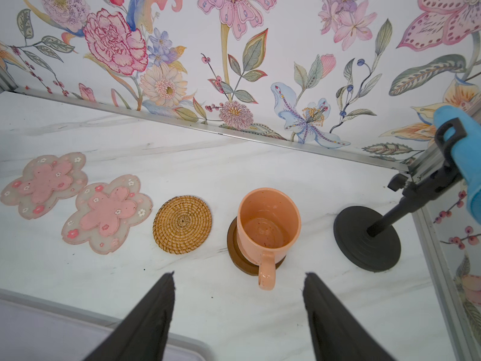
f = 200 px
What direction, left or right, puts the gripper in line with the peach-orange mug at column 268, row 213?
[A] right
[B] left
A
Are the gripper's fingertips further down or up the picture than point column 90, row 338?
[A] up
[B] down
A
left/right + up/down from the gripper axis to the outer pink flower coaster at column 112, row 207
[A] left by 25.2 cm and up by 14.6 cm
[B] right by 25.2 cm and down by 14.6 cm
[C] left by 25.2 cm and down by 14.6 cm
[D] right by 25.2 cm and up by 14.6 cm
C
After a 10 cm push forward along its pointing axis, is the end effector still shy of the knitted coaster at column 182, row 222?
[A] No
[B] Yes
B
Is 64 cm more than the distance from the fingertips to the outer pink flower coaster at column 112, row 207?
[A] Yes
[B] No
A
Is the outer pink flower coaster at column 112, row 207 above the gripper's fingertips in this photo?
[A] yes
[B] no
A
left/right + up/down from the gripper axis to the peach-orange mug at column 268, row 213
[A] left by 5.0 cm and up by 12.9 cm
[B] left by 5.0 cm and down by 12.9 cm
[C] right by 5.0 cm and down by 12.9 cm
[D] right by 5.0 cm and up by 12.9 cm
C
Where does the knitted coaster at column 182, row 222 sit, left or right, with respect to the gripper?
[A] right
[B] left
B
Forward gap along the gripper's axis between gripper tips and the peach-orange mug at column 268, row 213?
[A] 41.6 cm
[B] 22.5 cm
B
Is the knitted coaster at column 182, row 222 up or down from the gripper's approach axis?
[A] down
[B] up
A
